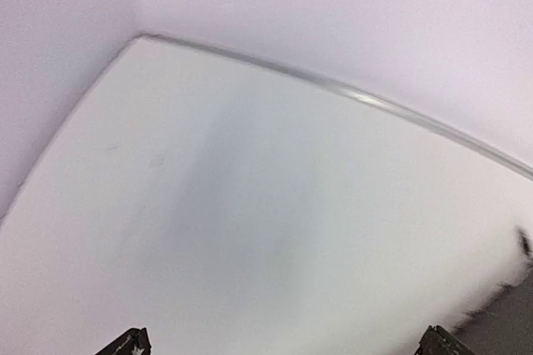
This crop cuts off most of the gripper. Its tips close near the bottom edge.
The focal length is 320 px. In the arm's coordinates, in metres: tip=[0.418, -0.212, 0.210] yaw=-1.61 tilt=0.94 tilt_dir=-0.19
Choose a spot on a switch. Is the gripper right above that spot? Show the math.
Switch: pixel (532, 343)
Going straight down, the gripper lands at: (239, 345)
Offset right in the picture ≈ 0.328 m
Offset up in the picture ≈ -0.034 m
Picture right, in the arm's axes = (cos(yaw), sin(yaw)) = (cos(-1.61), sin(-1.61)) = (-0.039, -0.999)
Picture up, in the arm's axes = (-sin(yaw), cos(yaw)) = (0.999, -0.039)
Move = offset right * picture right + offset up * picture up = 0.328 * (-0.039, -0.999) + (-0.034) * (0.999, -0.039) = (-0.047, -0.326) m
New position = tip + move = (0.418, -0.212) + (-0.047, -0.326) = (0.371, -0.538) m
Length of the move = sqrt((-0.047)^2 + (-0.326)^2) = 0.329 m
Lined up (within 0.02 m)? 0.329 >= 0.02, so no
